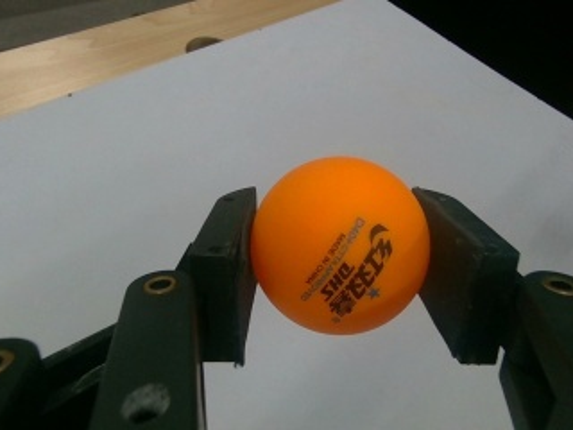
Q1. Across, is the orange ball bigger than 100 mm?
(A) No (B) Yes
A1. (A) No

